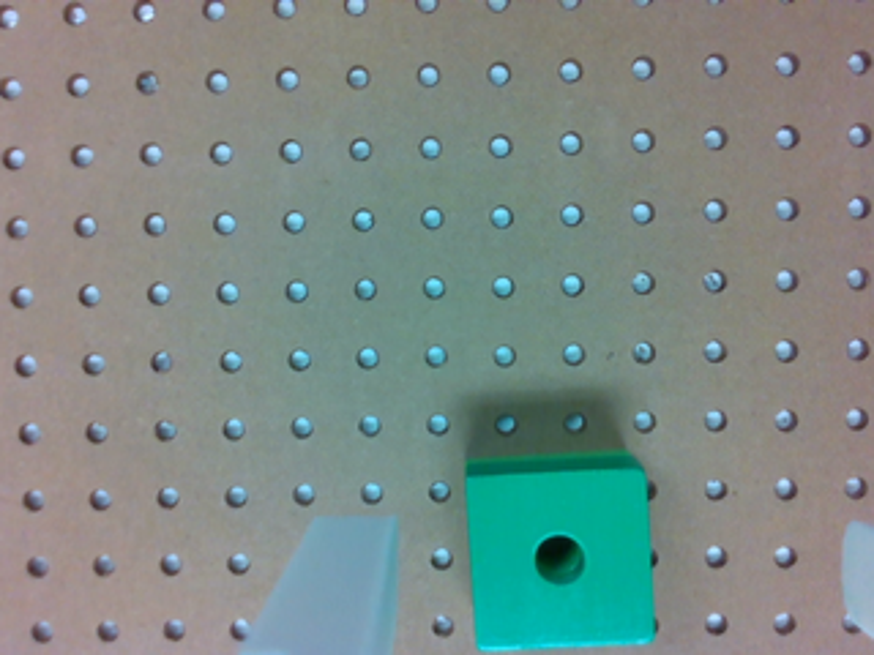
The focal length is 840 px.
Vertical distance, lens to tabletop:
30.6 centimetres
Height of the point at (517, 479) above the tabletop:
3.1 centimetres
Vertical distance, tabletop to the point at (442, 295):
0.0 centimetres
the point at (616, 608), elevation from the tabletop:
3.2 centimetres
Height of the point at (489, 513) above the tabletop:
3.1 centimetres
